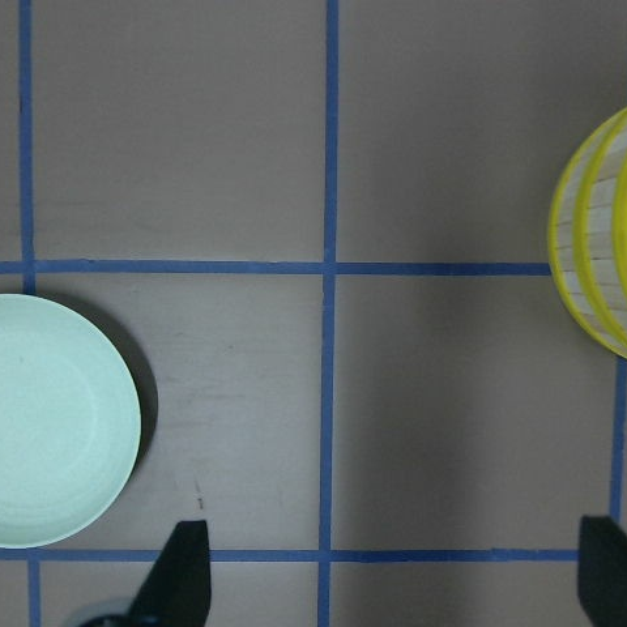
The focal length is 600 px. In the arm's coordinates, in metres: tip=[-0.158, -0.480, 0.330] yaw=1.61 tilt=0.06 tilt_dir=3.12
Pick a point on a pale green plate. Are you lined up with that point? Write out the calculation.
Pale green plate: at (30, 405)
Going straight down, the gripper lands at: (357, 365)
Gap right in the picture ~ -0.266 m
Gap up in the picture ~ -0.029 m
Picture right, in the arm's axes = (cos(yaw), sin(yaw)) = (cos(1.61), sin(1.61)) = (-0.039, 0.999)
Picture up, in the arm's axes = (-sin(yaw), cos(yaw)) = (-0.999, -0.039)
Move = gap right * picture right + gap up * picture up = -0.266 * (-0.039, 0.999) + (-0.029) * (-0.999, -0.039) = (0.039, -0.265) m
Goal = tip + move = (-0.158, -0.480) + (0.039, -0.265) = (-0.119, -0.745) m
Length of the move = sqrt(0.039**2 + (-0.265)**2) = 0.268 m
Lined up (within 0.02 m)? 0.268 >= 0.02, so no
